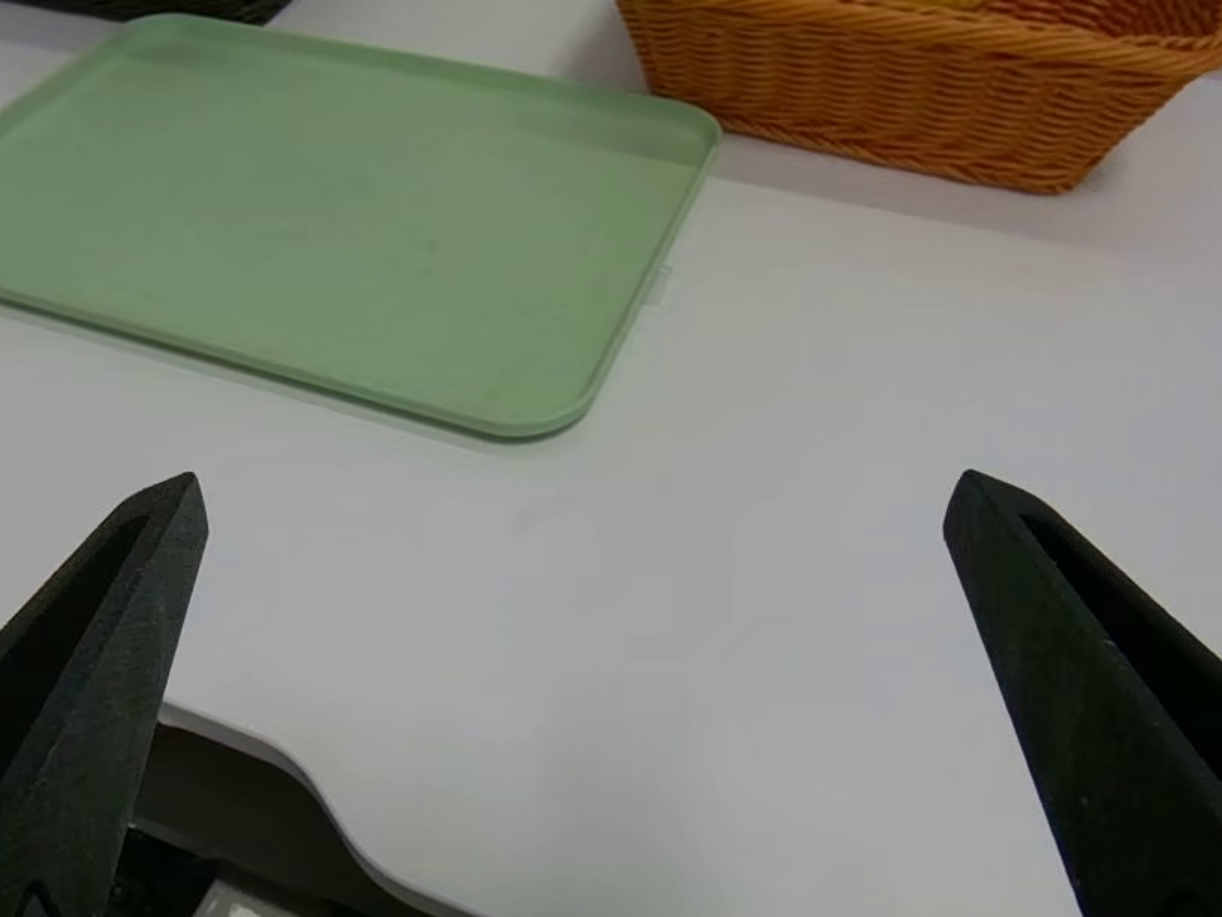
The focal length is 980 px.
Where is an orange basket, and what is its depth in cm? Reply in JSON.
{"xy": [990, 95], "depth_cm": 44.4}
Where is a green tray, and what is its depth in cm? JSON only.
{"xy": [364, 219], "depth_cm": 47.8}
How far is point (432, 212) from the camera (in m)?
0.480
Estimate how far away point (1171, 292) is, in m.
0.434
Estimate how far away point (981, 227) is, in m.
0.468
